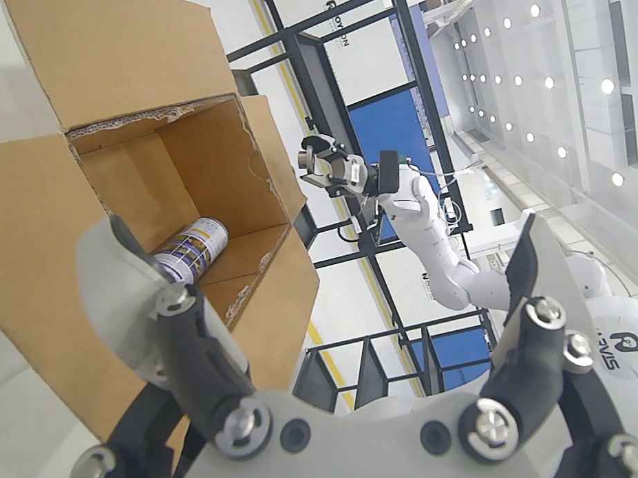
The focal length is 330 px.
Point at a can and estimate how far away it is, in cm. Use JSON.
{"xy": [193, 247], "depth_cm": 45.8}
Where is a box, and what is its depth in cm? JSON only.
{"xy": [98, 34], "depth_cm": 26.6}
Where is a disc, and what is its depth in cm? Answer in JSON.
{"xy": [305, 157], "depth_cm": 53.8}
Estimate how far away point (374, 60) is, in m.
2.981
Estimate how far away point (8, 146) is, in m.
0.180
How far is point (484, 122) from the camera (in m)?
6.590
